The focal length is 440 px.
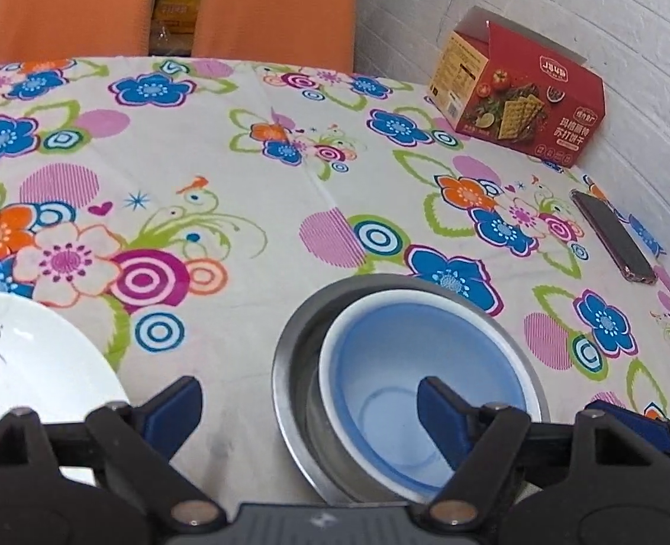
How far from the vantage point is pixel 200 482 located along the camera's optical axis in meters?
0.177

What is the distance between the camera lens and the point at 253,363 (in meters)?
0.229

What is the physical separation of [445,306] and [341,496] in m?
0.118

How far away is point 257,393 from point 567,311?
10.94 inches

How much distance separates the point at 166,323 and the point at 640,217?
2.050 ft

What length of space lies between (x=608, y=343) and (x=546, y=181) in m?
0.274

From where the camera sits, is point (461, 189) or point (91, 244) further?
point (461, 189)

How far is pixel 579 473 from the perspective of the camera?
66 millimetres

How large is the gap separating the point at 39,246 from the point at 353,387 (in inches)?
8.25

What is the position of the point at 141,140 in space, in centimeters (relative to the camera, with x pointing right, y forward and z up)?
(-16.3, 33.6, 11.2)

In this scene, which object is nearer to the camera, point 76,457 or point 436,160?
point 76,457

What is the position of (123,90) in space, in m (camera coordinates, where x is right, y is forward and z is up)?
(-0.214, 0.384, 0.186)

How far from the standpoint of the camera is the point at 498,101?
1.668ft

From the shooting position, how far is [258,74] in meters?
0.489

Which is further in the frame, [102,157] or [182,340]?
[102,157]

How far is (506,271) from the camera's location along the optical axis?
358 mm

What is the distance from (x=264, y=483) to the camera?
0.186m

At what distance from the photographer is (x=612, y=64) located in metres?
0.523

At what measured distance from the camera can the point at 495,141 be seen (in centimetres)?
55.4

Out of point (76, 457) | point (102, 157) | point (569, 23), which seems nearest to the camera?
point (76, 457)

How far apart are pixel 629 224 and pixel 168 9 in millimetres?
1189

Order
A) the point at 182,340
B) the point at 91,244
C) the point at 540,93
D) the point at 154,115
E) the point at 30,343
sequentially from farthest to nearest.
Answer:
the point at 540,93 → the point at 154,115 → the point at 91,244 → the point at 182,340 → the point at 30,343

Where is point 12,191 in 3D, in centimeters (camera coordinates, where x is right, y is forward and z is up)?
(-23.3, 25.3, 5.9)
